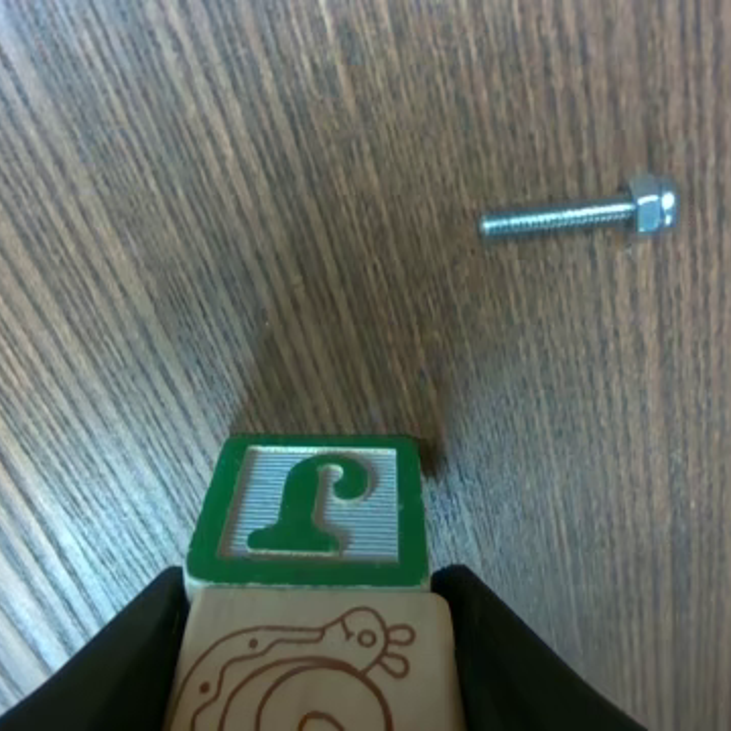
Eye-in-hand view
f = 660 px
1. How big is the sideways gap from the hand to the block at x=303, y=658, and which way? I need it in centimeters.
About 0.1 cm left, I think.
